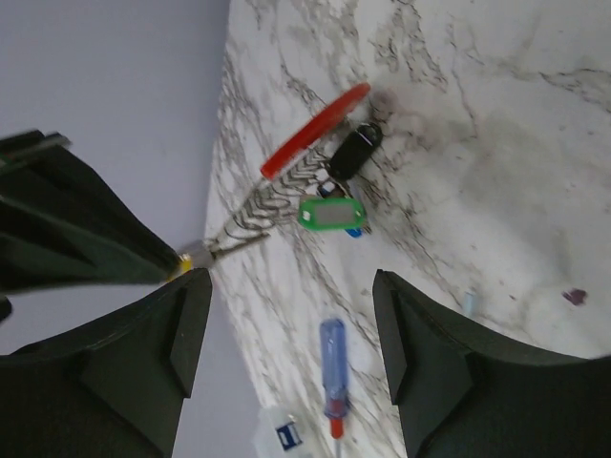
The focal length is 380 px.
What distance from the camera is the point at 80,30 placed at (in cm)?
42.0

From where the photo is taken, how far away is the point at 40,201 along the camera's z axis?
0.159 m

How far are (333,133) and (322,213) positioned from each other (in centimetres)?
8.5

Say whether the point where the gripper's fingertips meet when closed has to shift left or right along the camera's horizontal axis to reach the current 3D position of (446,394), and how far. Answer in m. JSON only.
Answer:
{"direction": "right", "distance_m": 0.035}

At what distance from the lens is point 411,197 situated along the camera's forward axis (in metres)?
0.240

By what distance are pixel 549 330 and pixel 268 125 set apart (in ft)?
1.060

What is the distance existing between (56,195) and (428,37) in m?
0.206

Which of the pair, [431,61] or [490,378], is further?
[431,61]

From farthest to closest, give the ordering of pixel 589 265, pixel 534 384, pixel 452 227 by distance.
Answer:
pixel 452 227 > pixel 589 265 > pixel 534 384

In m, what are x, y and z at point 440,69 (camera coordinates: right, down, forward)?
(0.072, -0.090, 0.203)

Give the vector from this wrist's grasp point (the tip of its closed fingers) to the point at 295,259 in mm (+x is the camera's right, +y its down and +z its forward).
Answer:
(-8, 9, 258)

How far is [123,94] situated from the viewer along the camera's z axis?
1.630 feet

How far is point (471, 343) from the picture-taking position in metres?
0.078

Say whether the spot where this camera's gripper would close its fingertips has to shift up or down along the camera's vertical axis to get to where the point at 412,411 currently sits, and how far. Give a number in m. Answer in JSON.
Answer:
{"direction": "down", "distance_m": 0.029}

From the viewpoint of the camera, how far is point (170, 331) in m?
0.108

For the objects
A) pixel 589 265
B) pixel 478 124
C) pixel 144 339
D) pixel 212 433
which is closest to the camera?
pixel 144 339

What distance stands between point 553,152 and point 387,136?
0.108 metres

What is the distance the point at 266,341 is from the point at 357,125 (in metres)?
0.372

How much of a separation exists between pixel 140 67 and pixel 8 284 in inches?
15.26

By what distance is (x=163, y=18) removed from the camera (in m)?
0.444

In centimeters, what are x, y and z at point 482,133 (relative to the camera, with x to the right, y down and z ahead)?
(8.8, -5.1, 18.8)

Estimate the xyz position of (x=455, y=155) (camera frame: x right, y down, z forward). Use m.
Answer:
(0.081, -0.043, 0.205)

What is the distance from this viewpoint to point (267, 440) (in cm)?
46.8

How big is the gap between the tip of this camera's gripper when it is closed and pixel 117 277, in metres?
0.095

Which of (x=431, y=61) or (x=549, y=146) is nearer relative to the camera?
(x=549, y=146)

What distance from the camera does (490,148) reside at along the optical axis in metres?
0.187

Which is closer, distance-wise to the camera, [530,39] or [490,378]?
[490,378]
